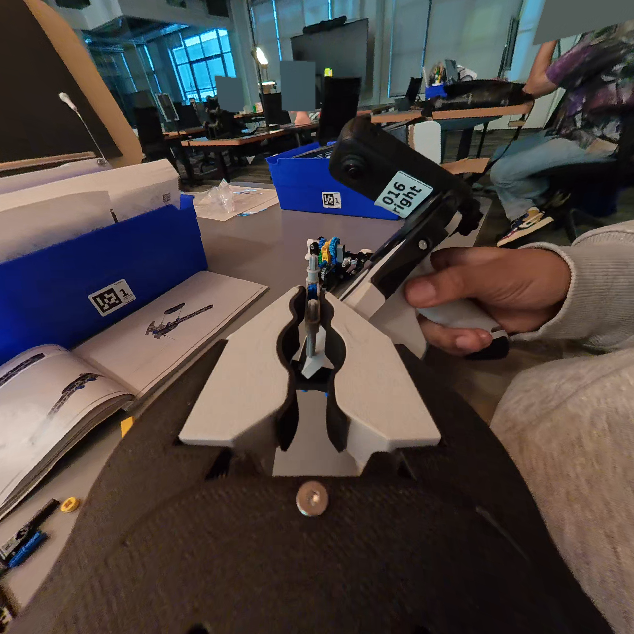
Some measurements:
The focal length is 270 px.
1. i need the depth for the open instruction booklet at column 154, row 336
(in metres)
0.286 m.
2. distance camera the blue bin at column 103, row 267
(in metres)
0.286 m.
3. What's the depth to the assembly at column 331, row 255 (metres)?
0.312 m.
4. Looking at this photo, what's the depth of pixel column 109, row 224 (metres)?
0.281 m.
5. What depth does the camera see pixel column 477, row 110 at (metres)?
1.217 m.
6. Estimate the camera's range to pixel column 427, row 125. (in metres)
0.427 m.
